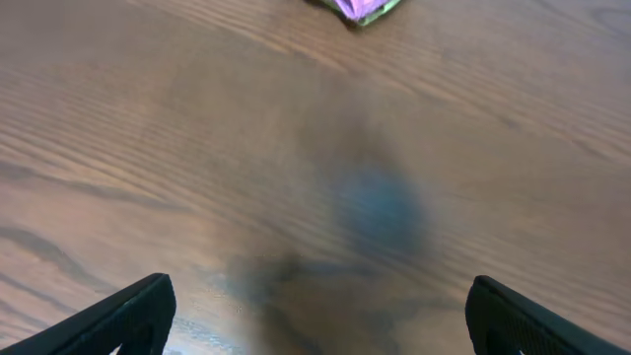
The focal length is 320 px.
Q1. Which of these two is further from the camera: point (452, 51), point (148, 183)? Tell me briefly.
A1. I think point (452, 51).

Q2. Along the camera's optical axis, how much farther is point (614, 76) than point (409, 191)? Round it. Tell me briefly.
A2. That's about 11 cm.

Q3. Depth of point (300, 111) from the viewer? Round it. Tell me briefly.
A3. Somewhere near 28 cm.

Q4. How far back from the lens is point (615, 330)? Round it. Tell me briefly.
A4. 24 cm or so.

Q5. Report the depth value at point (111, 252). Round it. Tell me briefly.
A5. That's 21 cm.

